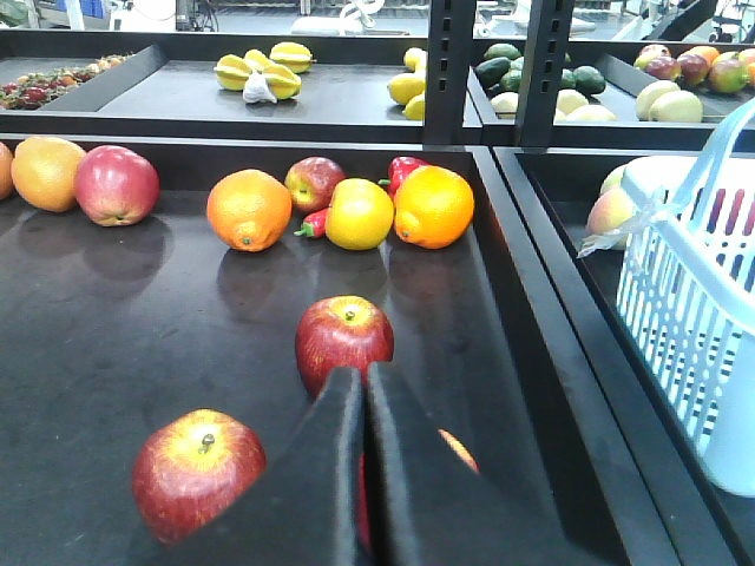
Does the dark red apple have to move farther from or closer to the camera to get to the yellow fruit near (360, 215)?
Farther.
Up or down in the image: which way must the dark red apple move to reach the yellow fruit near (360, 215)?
Up.
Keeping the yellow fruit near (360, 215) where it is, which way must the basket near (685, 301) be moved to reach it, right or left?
Left.
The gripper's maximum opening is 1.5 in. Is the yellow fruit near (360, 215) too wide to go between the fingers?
Yes.
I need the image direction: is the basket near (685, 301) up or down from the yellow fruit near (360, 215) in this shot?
Down.
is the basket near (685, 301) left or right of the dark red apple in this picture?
Right.
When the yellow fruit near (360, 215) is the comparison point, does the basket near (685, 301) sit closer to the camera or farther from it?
Closer.
